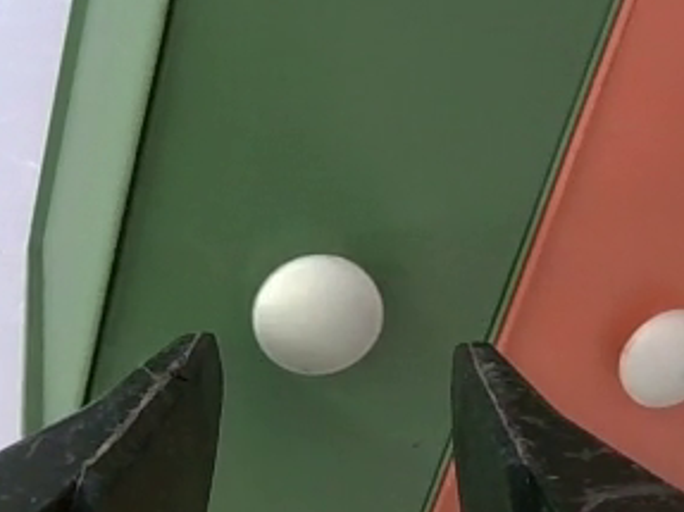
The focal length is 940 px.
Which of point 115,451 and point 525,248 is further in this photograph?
point 525,248

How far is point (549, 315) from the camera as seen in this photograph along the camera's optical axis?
0.177 meters

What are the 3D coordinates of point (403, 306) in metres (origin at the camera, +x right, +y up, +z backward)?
(0.011, -0.009, -0.168)

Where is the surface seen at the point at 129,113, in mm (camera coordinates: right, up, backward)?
(-33, 23, -149)

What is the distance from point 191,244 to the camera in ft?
0.505

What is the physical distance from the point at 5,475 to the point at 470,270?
0.317ft

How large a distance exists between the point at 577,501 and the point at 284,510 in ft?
0.348

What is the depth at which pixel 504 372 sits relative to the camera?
0.125 metres

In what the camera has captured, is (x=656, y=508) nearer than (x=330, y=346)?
Yes

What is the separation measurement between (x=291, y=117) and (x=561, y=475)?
0.264ft

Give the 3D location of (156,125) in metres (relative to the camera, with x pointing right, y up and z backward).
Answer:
(-0.028, 0.020, -0.145)

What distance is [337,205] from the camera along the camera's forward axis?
0.157 meters

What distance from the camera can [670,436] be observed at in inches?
7.85

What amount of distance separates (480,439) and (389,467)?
0.070m

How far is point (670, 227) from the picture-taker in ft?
0.579

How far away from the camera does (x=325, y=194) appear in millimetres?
156

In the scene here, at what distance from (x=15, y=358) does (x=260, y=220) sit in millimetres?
393

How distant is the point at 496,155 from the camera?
0.161 meters

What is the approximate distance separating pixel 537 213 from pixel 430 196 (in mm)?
21

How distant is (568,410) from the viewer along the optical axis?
0.188 metres

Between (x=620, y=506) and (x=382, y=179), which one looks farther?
(x=382, y=179)
